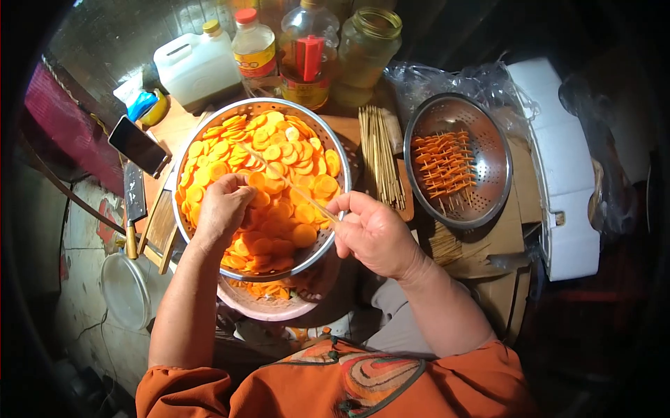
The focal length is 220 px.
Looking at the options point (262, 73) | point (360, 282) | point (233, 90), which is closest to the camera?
point (262, 73)

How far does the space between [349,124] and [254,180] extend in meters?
0.28

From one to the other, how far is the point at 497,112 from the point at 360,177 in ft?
1.51

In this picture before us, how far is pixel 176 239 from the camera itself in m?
0.37

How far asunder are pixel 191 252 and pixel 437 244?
0.69 meters

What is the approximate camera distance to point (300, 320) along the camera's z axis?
0.66 m

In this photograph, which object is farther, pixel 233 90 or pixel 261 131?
pixel 233 90

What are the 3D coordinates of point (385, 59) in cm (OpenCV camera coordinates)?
(8.9, -26.6, 33.3)

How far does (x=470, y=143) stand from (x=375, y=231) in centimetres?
57.4

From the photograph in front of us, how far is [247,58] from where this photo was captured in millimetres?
276

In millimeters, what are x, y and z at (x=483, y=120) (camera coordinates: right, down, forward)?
(442, -243, 510)

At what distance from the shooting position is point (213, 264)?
0.23 m

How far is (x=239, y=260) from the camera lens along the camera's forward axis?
350 mm

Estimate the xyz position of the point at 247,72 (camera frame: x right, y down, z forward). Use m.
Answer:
(-0.166, -0.237, 0.321)

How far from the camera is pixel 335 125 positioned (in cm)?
48.8

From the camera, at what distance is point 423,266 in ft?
0.71

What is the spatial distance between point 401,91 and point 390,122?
162mm

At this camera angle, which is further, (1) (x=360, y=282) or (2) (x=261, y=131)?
(1) (x=360, y=282)

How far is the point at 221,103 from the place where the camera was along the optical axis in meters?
0.43

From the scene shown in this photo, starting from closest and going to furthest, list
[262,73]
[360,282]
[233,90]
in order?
[262,73] < [233,90] < [360,282]

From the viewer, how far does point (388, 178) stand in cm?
47.5

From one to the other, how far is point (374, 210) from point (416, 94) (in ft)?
1.60
